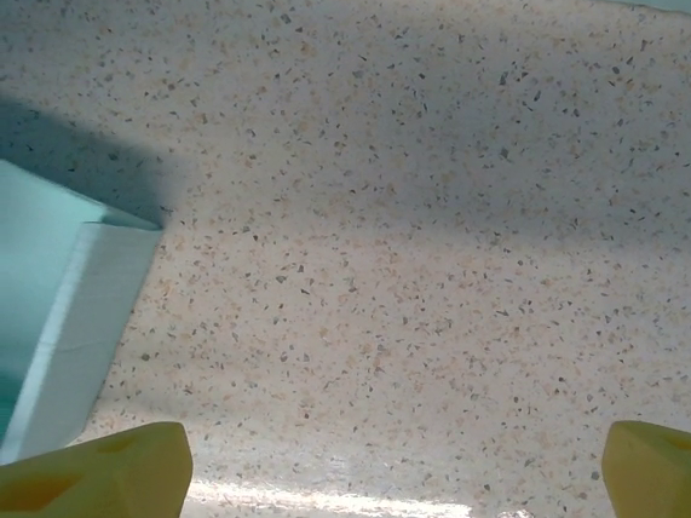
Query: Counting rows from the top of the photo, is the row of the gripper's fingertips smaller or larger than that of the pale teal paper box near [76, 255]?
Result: larger
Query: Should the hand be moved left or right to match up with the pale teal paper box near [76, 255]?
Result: left
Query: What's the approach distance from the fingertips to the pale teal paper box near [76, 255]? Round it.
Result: approximately 0.08m
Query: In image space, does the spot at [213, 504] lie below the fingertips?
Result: yes
